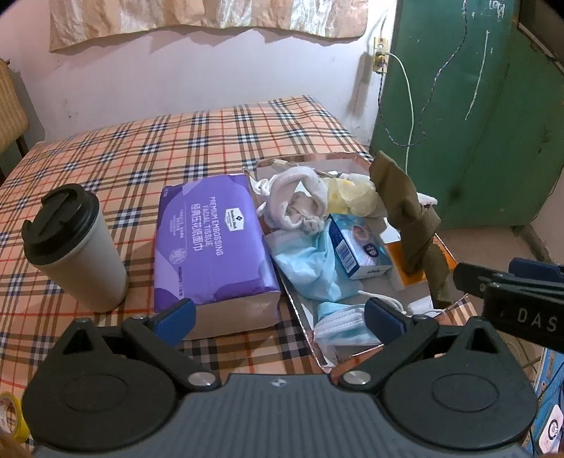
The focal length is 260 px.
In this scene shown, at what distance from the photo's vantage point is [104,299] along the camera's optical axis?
8.36 inches

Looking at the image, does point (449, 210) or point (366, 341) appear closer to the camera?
point (366, 341)

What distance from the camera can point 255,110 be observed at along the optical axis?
1.890ft

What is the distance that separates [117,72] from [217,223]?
1042mm

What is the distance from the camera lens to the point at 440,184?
76.2 centimetres

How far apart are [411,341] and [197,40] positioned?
43.30 inches

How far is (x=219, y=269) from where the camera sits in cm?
19.1

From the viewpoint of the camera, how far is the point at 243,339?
0.720 ft

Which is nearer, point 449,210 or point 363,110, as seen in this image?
point 449,210

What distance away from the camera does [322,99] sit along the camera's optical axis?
103.0cm

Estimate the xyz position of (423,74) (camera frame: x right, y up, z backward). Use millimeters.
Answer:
(513, 603, -711)

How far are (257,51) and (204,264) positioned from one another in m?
0.990

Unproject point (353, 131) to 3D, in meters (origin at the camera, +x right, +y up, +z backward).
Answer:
(0.351, 0.535, -1.172)

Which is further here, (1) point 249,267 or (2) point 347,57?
(2) point 347,57

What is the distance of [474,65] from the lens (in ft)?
1.535

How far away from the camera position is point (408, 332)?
8.0cm

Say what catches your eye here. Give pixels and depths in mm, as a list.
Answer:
- small blue box [356,247]: 254 mm
- shiny tray [303,317]: 229 mm
- black lid [61,222]: 144 mm
- olive-brown cloth [412,218]: 238 mm
- purple tissue pack [212,240]: 208 mm
- yellow cloth [349,194]: 279 mm

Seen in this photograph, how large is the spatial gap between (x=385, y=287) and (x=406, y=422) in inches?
9.28
